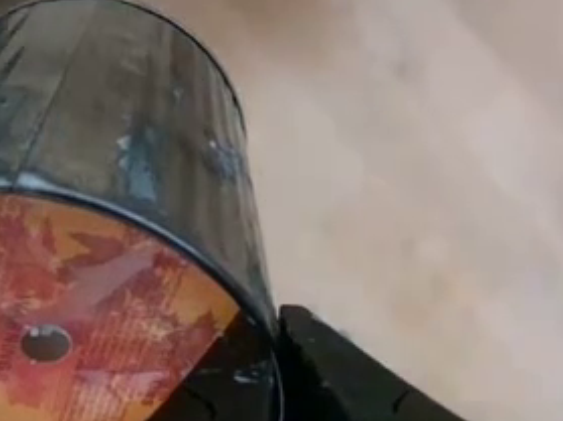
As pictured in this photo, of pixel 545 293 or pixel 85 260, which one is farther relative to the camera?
pixel 545 293

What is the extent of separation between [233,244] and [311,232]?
0.31 meters

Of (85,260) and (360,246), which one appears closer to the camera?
(85,260)

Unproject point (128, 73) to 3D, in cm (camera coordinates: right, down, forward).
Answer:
(-2.7, -2.4, 11.2)

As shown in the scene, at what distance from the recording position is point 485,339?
1.298ft

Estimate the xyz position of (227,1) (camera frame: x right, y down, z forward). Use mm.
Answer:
(-34, -129, 402)

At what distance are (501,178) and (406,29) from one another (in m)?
0.10

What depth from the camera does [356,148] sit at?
39.8cm

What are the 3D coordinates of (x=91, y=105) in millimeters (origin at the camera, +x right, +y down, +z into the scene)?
(-29, -16, 98)

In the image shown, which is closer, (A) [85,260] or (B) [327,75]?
(A) [85,260]

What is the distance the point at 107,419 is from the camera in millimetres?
114

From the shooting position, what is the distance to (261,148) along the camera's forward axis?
402 mm

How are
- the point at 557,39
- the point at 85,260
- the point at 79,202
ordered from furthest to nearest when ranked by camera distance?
the point at 557,39 → the point at 85,260 → the point at 79,202

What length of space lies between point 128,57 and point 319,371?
69mm

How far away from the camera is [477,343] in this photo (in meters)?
0.40

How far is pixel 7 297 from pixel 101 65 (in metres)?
0.04

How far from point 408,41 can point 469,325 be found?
0.17 meters

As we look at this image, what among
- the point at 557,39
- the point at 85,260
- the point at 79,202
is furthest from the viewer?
the point at 557,39

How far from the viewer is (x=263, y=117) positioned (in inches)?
15.81

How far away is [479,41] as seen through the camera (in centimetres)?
39.2

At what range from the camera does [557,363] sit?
0.39m

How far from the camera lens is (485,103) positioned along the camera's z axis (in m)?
0.39

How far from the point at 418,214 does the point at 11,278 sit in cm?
31.7
